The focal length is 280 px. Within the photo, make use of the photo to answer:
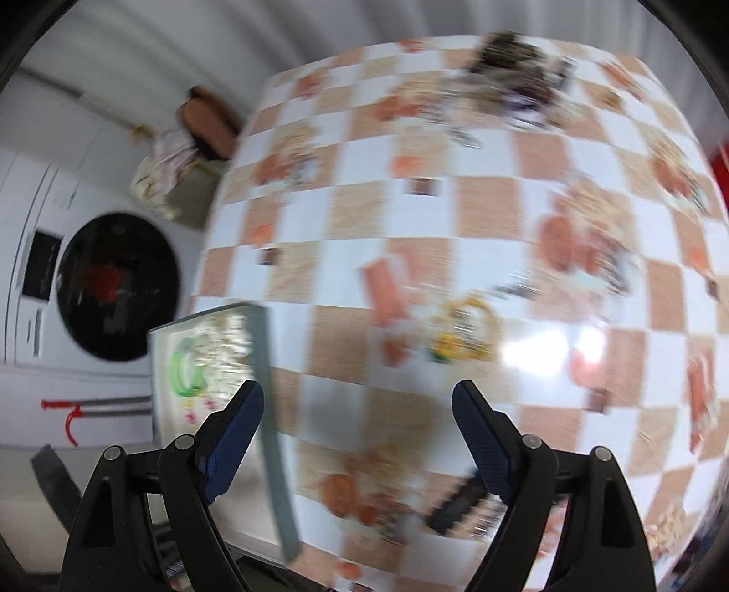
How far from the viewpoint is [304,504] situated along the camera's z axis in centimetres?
23.7

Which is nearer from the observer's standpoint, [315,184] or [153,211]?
[315,184]

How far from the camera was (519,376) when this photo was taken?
7.36 inches

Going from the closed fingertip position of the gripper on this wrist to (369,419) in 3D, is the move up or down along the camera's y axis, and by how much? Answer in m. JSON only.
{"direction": "down", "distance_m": 0.057}

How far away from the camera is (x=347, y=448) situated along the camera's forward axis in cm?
23.1

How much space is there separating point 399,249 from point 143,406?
0.851 m

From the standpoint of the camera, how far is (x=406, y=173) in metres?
0.253

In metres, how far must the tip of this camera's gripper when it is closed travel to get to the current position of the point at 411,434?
0.115

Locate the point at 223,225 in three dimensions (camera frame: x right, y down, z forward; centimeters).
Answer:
(-18.4, -11.7, 34.2)

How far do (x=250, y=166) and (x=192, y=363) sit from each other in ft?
0.932

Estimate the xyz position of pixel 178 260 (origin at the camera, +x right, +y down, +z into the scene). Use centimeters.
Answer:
(-66.5, -18.7, 88.5)

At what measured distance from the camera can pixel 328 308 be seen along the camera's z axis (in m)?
0.261

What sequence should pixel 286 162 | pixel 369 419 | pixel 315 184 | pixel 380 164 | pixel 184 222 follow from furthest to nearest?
pixel 184 222, pixel 286 162, pixel 315 184, pixel 380 164, pixel 369 419

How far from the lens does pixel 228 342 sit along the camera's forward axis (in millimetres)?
253

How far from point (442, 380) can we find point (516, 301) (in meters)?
0.087

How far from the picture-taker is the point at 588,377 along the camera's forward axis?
0.162 m

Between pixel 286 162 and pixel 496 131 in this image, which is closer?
pixel 496 131

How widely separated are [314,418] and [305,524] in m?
0.129

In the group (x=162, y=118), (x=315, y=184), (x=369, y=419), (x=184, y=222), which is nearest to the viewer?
(x=369, y=419)

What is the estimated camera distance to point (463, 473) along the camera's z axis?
19.0cm

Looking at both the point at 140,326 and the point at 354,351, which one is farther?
the point at 140,326

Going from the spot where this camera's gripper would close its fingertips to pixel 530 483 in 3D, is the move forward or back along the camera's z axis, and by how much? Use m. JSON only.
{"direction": "back", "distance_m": 0.077}

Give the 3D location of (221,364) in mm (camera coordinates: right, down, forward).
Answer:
(-135, 53, 253)

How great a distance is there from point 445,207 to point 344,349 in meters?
0.158

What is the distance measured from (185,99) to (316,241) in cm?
92.8

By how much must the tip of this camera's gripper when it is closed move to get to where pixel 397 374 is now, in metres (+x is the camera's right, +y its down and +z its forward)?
(0.032, 0.016, 0.097)

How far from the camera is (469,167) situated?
8.98 inches
